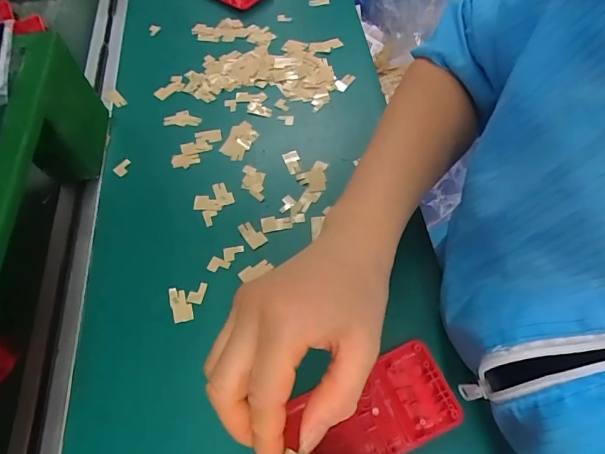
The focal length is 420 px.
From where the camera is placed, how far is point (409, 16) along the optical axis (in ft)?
2.552

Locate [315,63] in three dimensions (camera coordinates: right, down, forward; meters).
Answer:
(0.016, -0.193, 0.486)

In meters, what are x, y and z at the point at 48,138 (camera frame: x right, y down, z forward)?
(-0.222, -0.078, 0.370)

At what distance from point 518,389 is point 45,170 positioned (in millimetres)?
426

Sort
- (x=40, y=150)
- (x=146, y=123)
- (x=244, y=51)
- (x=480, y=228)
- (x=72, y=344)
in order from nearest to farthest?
(x=480, y=228), (x=72, y=344), (x=40, y=150), (x=146, y=123), (x=244, y=51)

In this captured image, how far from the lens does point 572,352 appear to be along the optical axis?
0.183 metres

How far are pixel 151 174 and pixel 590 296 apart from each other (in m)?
0.381

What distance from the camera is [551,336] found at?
0.635ft

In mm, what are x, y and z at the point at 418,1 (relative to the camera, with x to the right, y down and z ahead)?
(219, -426, 771)

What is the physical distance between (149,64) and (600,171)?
502mm

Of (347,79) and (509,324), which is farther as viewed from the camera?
(347,79)

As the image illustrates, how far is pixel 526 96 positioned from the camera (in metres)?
0.231

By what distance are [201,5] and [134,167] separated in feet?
0.894

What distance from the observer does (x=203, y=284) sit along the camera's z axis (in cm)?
36.3

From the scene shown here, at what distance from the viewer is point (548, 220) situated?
221 millimetres

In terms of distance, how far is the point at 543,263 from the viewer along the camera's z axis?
222 millimetres

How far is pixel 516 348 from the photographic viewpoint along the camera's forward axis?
0.673 feet

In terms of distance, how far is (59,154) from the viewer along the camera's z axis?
1.266 feet

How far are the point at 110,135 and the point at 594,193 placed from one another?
43.8 centimetres

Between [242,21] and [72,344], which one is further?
[242,21]

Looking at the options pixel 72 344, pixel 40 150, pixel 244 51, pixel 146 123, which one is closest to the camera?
pixel 72 344

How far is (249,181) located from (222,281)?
104 mm

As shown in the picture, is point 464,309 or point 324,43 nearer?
point 464,309
